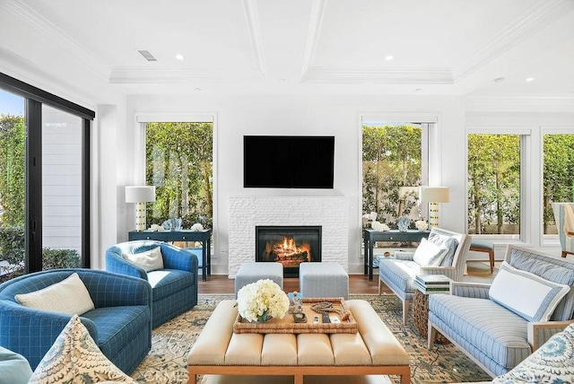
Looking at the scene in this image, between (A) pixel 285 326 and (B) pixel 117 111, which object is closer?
(A) pixel 285 326

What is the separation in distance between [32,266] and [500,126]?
23.1ft

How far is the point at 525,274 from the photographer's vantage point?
2.32 meters

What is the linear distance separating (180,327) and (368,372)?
1.97 meters

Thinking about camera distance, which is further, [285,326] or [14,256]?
[14,256]

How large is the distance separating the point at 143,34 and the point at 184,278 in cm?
257

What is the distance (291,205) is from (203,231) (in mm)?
1345

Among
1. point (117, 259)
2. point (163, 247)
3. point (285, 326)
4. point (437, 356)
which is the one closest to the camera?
point (285, 326)

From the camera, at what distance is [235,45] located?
11.7ft

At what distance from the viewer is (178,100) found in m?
5.00

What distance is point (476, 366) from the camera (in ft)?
7.98

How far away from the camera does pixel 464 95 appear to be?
16.4 ft

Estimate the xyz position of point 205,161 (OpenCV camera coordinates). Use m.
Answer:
(-1.28, -0.47, 5.13)

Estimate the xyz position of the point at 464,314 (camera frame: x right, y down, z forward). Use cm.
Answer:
(124, 86, 227)

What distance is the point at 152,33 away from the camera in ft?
10.9

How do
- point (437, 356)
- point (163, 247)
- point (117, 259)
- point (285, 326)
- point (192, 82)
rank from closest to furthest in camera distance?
point (285, 326) < point (437, 356) < point (117, 259) < point (163, 247) < point (192, 82)

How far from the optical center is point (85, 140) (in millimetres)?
4520

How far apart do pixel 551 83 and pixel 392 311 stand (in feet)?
13.9

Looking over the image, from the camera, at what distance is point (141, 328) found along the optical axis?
2.41 metres

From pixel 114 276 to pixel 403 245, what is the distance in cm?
418

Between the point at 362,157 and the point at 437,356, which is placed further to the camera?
the point at 362,157

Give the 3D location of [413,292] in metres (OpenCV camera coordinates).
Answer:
(1.23, 0.98, 3.16)

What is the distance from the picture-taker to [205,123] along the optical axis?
5.12 m
